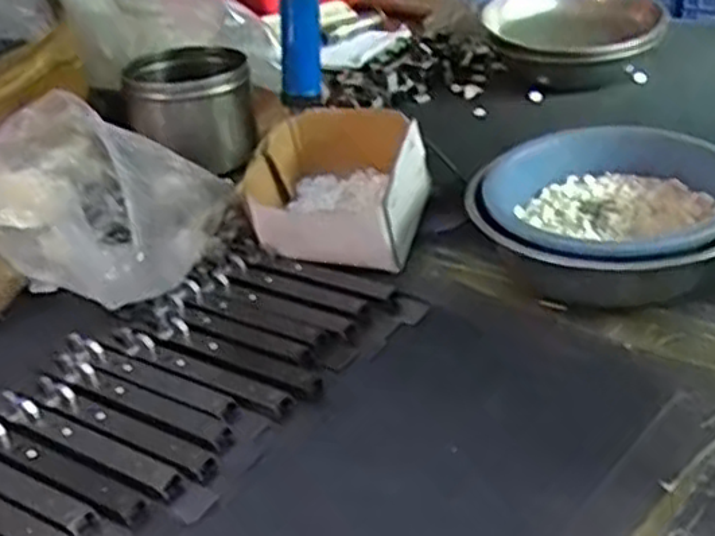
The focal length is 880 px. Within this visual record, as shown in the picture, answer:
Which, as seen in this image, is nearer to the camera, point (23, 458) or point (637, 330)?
point (23, 458)

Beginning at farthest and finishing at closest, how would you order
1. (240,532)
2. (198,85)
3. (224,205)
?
(198,85), (224,205), (240,532)

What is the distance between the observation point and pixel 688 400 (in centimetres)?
56.6

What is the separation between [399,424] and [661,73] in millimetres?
633

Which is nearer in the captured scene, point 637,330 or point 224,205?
point 637,330

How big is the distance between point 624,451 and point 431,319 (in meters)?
0.19

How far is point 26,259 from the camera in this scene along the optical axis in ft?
2.41

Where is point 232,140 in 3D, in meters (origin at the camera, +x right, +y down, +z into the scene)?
(-0.135, -0.137, 0.953)

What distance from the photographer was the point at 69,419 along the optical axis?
0.60m

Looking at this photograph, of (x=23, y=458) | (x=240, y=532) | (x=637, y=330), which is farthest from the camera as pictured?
(x=637, y=330)

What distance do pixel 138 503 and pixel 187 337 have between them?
160mm

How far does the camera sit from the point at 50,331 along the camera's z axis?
68.3cm

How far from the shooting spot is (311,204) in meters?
0.79

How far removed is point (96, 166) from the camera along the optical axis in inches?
31.50

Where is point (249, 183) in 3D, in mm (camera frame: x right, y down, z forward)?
(-94, -73, 767)

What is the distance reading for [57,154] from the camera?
2.508 feet

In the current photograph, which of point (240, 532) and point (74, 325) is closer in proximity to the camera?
point (240, 532)

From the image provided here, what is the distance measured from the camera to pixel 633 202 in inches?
29.13

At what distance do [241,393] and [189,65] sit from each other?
17.03 inches

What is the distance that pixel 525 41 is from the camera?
1053 millimetres

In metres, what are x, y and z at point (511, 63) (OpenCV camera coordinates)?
(0.186, -0.247, 1.061)

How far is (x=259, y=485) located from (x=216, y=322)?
0.561ft

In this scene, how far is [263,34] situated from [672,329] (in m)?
0.62
